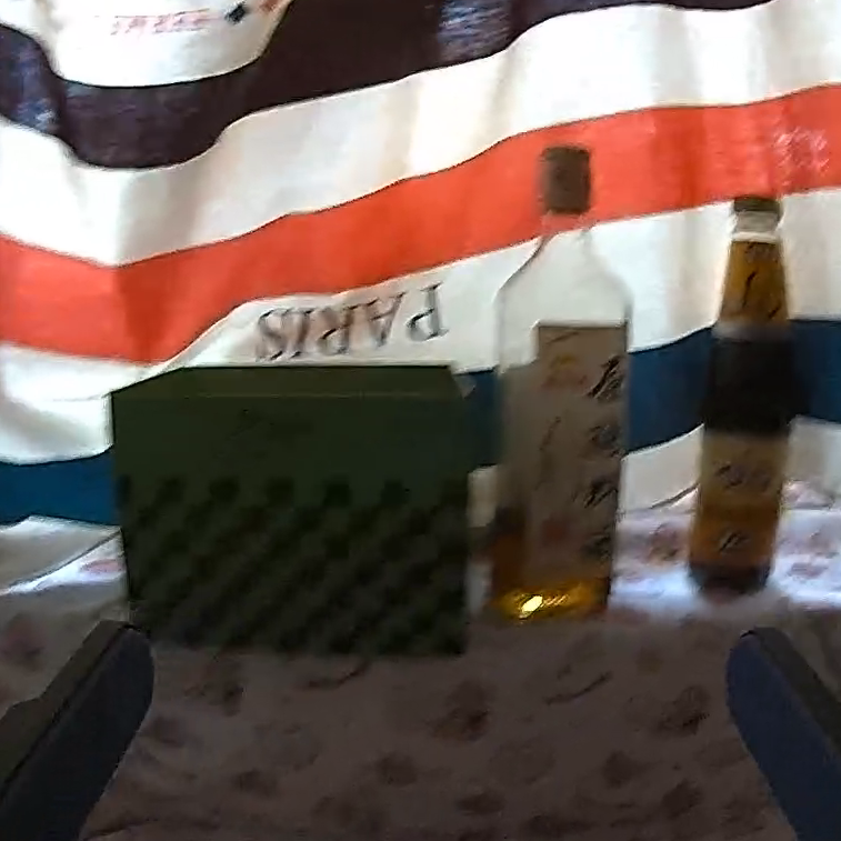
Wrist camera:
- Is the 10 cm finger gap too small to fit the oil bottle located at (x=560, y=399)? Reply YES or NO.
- NO
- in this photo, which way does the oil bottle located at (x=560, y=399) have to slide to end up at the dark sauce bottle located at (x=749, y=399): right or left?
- right
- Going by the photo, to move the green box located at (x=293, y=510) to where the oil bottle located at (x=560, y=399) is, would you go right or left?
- right
